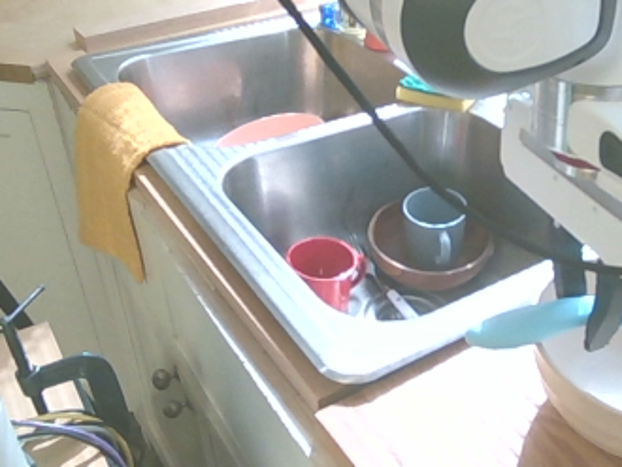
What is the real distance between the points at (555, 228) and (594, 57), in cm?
16.7
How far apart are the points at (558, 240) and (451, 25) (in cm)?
23.7
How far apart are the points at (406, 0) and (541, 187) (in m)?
0.215
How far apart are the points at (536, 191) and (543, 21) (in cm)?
19.7
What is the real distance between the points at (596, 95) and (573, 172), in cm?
8.1
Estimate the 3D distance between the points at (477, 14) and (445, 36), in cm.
1.7
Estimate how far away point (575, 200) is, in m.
0.479
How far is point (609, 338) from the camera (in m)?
0.522
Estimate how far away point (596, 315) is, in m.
0.510
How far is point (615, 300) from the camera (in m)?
0.491
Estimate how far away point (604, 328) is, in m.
0.510
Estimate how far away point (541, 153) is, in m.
0.509
